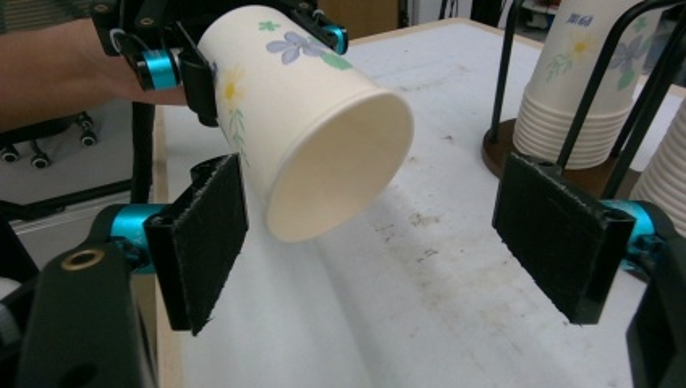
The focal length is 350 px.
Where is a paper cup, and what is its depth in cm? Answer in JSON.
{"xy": [317, 125], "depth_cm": 10.8}
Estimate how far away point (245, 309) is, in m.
0.213
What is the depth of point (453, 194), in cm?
27.5
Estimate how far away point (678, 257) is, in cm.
6.4
